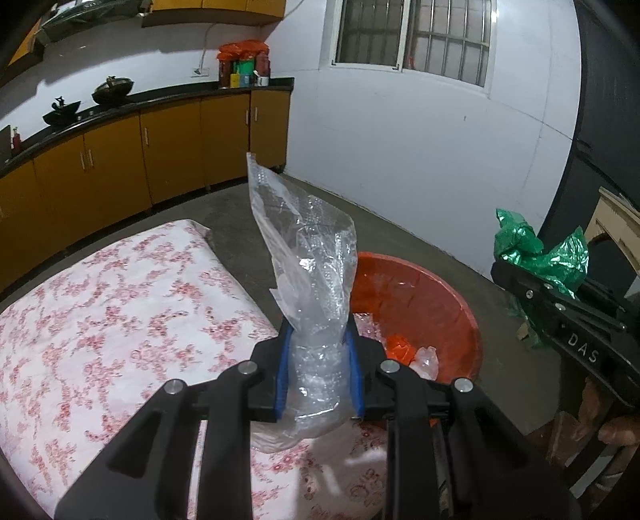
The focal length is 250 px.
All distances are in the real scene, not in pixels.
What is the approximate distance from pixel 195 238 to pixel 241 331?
223 mm

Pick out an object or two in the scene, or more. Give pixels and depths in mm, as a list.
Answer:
- basin (440, 296): 364 mm

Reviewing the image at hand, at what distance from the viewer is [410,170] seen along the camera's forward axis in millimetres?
1272

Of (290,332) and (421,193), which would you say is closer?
(290,332)

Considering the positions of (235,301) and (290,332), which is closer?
(290,332)

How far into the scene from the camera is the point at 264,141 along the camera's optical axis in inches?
67.05

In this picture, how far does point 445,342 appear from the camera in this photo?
337 mm

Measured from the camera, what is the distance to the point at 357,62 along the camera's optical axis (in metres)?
1.331

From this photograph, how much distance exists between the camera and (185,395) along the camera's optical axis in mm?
60

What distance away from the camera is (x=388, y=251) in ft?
4.200

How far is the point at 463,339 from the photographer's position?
0.977ft

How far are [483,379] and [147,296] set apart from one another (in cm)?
102.6

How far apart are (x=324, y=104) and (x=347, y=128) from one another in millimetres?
269

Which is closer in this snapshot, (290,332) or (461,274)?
(290,332)

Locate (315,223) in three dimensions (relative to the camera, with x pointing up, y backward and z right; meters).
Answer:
(0.017, -0.111, -0.002)

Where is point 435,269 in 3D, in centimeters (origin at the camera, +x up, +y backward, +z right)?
(-4.2, -118.7, 61.1)

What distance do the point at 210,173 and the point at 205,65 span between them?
1024 mm

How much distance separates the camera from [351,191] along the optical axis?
1645mm
